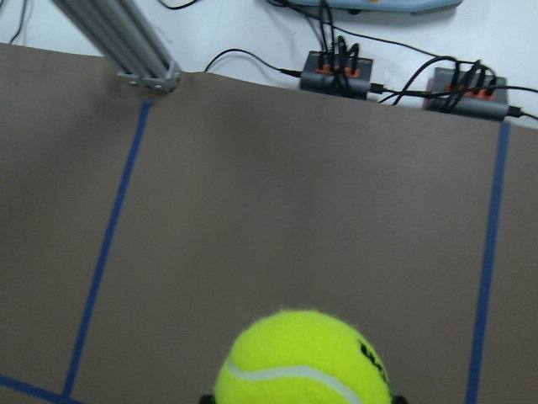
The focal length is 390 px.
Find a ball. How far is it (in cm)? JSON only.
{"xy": [298, 357], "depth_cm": 13.3}
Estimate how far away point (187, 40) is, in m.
0.576
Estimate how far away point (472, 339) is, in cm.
36.7
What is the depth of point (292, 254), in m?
0.404
